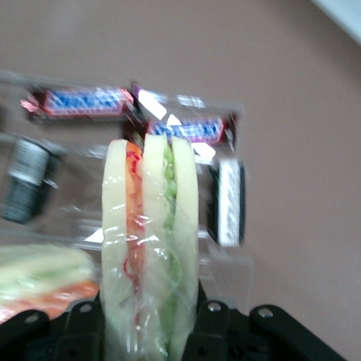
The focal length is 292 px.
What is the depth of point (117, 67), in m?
0.391
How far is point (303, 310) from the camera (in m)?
0.416
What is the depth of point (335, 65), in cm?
40.3
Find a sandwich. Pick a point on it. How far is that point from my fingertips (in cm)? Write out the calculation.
Where the fingertips would meet: at (155, 281), depth ≈ 15.5 cm
Sandwich: at (148, 241), depth ≈ 11.5 cm
Forward = object depth - fingertip depth = 11.5 - 15.5 = -4.0 cm
Right of the fingertips ≈ 0.0 cm
Down from the fingertips ≈ -2.9 cm
Distance = sqrt(forward^2 + right^2 + down^2) = sqrt((-4.0)^2 + 0.0^2 + (-2.9)^2) = 4.9 cm
